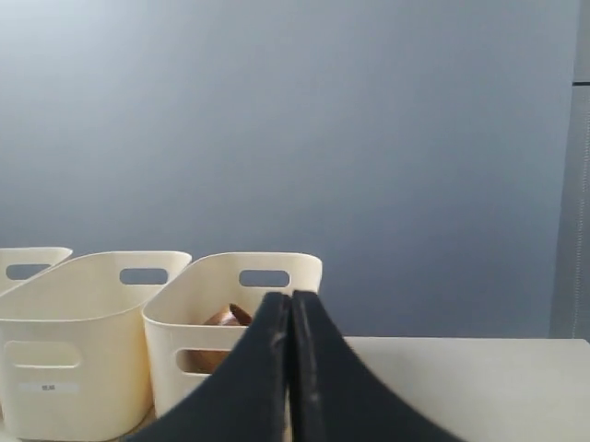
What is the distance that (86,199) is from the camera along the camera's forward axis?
3.339 ft

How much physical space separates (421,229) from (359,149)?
0.212 metres

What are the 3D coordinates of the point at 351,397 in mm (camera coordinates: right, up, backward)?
(9, -30, -71)

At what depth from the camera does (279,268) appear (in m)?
0.662

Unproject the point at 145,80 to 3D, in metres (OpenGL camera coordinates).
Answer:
(-0.307, 0.252, -0.948)

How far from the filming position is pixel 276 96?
924 millimetres

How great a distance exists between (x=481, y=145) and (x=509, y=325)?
0.385 metres

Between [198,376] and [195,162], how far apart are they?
60.4 cm

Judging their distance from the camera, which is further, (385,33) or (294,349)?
(385,33)

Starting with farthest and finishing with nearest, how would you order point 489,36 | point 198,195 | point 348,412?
point 198,195
point 489,36
point 348,412

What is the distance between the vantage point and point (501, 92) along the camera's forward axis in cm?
88.0

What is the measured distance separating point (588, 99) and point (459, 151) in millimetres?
249

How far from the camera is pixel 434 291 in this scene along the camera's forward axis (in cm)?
96.5

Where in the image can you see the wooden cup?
(223,318)

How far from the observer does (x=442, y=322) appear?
3.204ft

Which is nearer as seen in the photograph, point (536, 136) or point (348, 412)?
point (348, 412)

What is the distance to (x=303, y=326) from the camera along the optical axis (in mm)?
96

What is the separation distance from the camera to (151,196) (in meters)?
0.997
